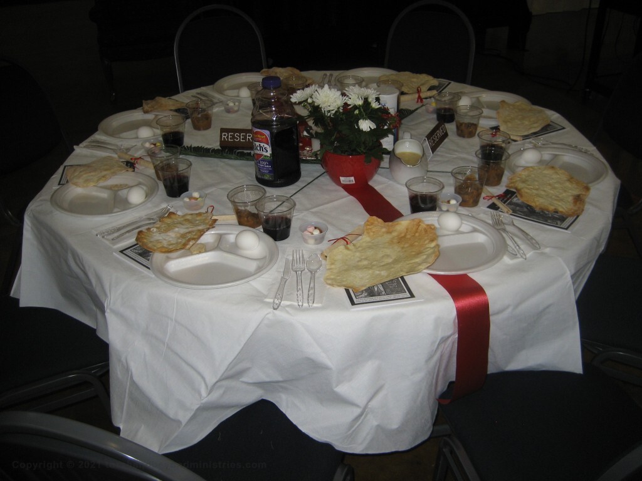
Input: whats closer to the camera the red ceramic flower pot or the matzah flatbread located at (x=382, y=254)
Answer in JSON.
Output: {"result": "matzah flatbread"}
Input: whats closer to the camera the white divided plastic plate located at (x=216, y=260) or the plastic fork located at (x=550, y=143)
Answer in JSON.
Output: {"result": "white divided plastic plate"}
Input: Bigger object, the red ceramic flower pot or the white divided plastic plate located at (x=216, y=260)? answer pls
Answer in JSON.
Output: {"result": "white divided plastic plate"}
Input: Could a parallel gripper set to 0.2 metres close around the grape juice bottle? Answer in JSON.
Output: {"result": true}
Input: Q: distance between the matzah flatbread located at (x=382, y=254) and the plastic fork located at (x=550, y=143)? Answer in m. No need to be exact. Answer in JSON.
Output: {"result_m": 0.7}
